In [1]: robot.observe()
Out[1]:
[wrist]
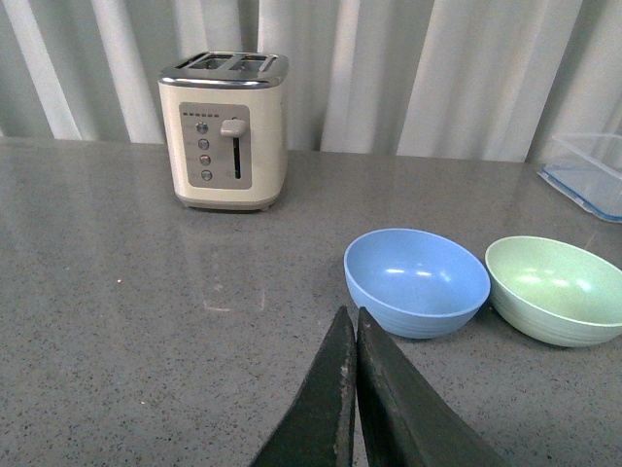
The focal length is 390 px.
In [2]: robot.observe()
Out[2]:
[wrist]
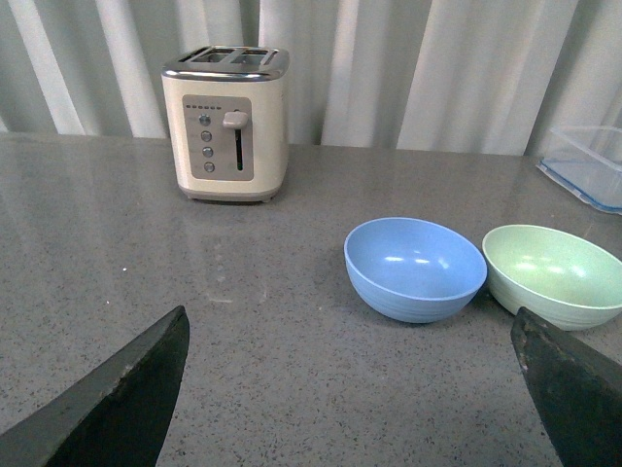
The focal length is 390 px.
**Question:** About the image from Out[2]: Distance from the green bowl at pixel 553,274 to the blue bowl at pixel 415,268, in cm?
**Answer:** 14.9 cm

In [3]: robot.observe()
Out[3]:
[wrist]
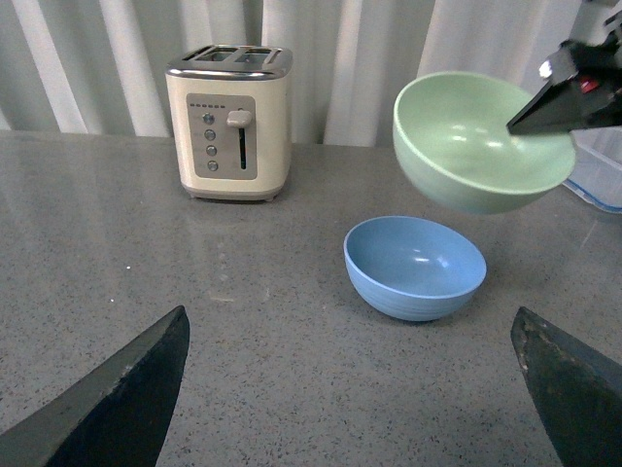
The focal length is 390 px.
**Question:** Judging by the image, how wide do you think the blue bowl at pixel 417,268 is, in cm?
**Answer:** 12.9 cm

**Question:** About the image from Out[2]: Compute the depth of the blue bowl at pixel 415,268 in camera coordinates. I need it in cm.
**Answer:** 41.4 cm

